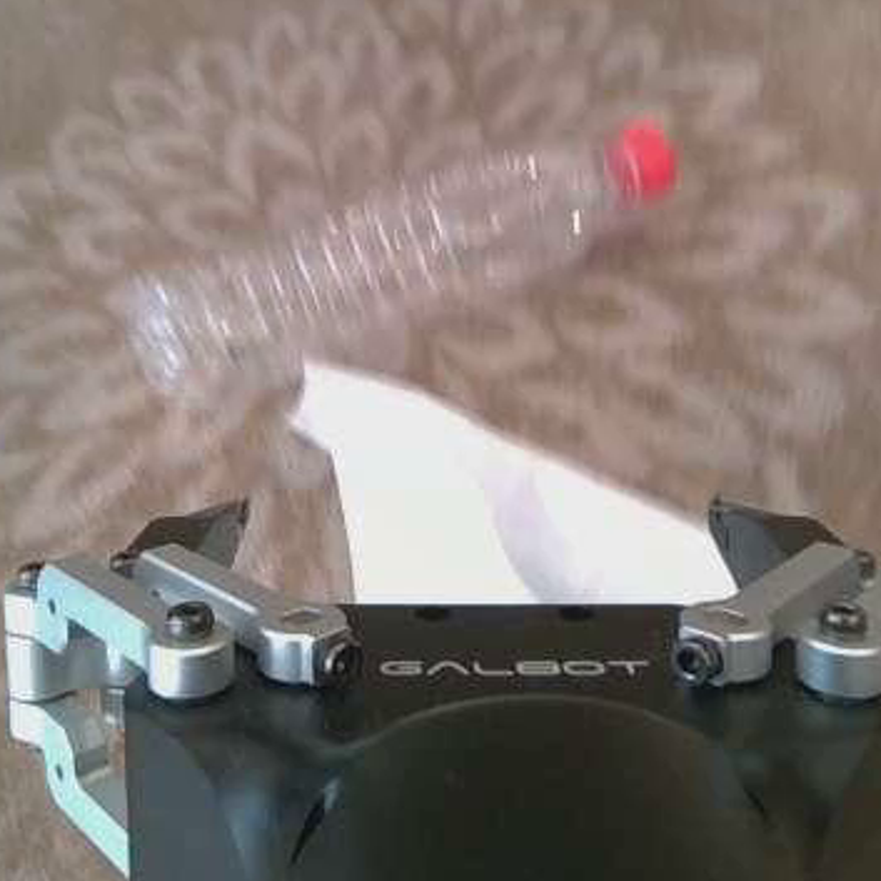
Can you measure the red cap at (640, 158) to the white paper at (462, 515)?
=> approximately 0.168 m
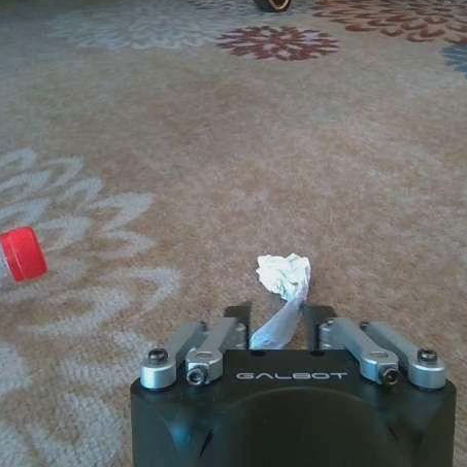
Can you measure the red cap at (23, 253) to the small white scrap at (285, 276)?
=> approximately 0.158 m
